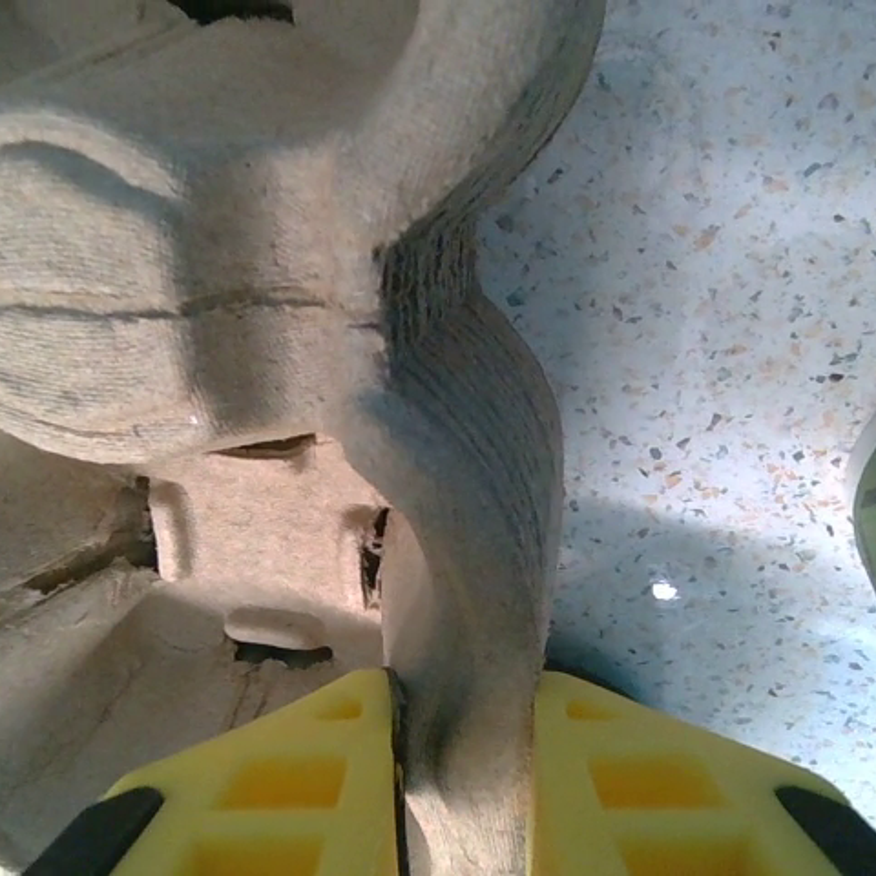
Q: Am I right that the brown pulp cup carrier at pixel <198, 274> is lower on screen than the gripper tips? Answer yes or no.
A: no
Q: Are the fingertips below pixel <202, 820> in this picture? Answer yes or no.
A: no
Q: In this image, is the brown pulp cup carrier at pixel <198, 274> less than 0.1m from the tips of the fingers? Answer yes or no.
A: yes
